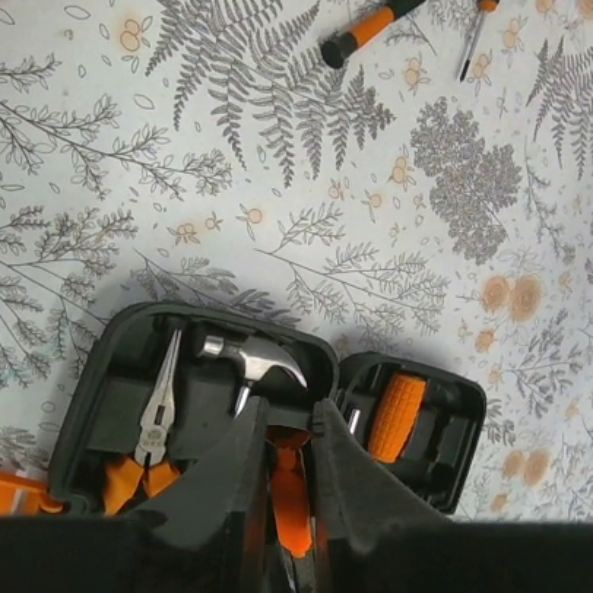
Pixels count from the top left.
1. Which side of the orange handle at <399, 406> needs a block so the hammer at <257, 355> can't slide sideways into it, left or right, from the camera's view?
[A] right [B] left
B
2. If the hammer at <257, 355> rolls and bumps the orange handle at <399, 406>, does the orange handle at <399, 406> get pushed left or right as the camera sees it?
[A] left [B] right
B
